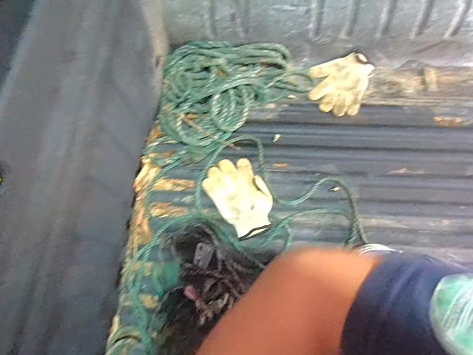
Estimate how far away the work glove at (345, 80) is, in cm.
81.2
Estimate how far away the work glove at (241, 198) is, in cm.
71.5
